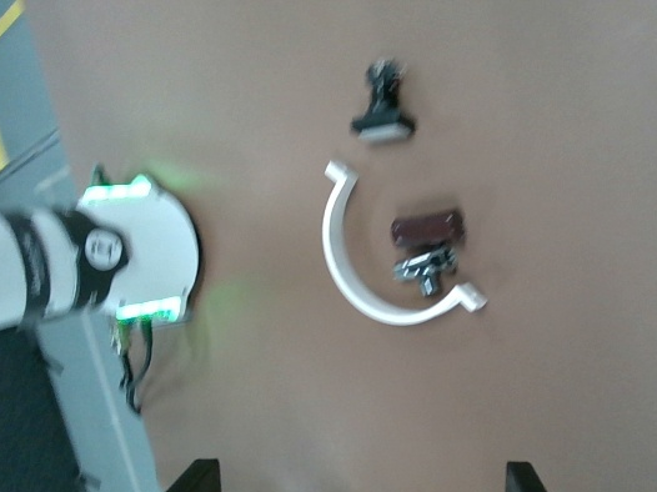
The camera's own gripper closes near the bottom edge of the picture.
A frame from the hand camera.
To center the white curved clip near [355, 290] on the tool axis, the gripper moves 3 centimeters to the left and 5 centimeters up.
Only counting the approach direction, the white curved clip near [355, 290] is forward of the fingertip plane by 33 centimeters.
